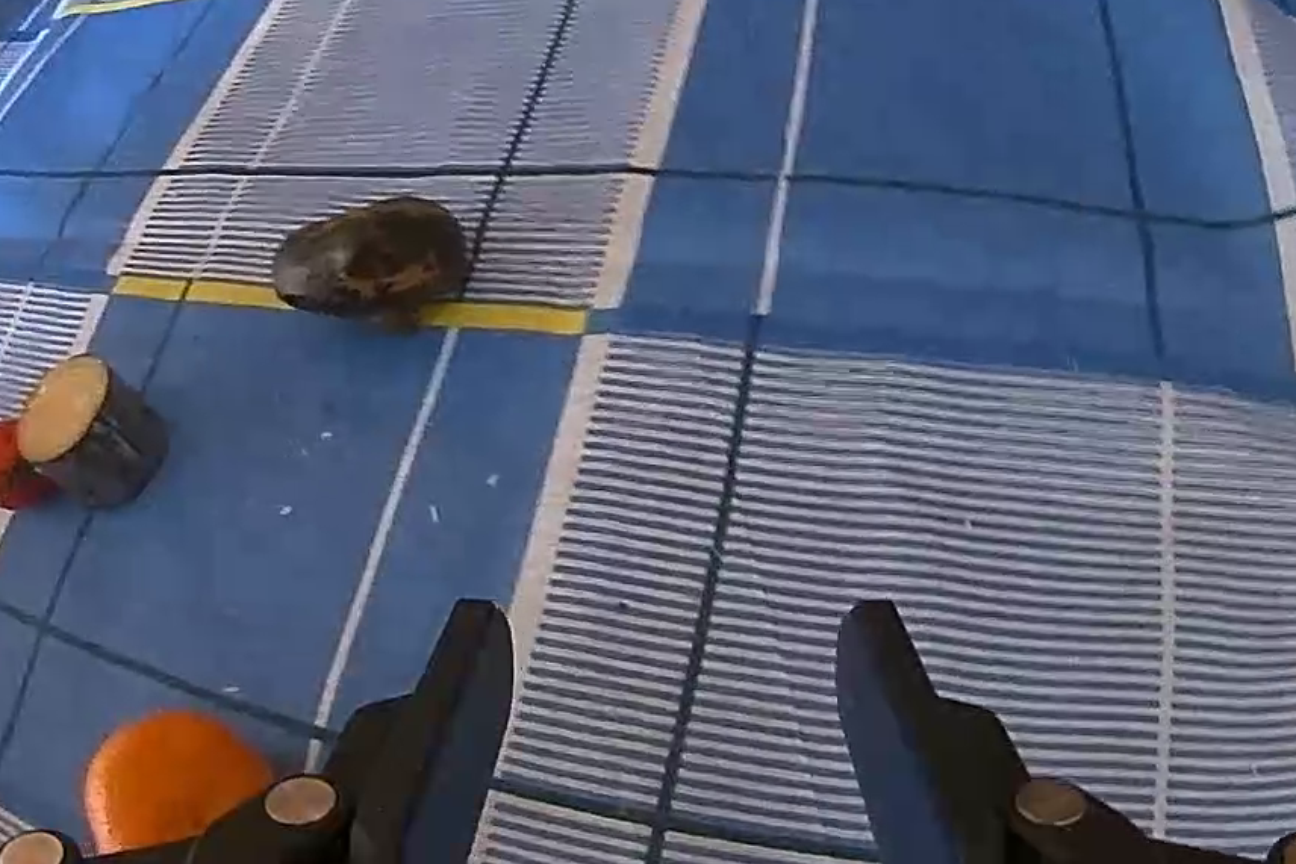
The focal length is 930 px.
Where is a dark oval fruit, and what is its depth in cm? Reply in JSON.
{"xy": [376, 261], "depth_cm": 20.6}
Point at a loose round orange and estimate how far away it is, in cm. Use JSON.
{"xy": [174, 780], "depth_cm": 14.7}
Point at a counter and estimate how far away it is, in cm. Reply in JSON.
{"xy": [996, 227], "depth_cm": 21.7}
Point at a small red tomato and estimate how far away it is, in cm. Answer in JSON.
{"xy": [5, 465], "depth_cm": 20.9}
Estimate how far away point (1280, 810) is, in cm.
13.7
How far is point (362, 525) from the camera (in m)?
0.206
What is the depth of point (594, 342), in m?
0.221
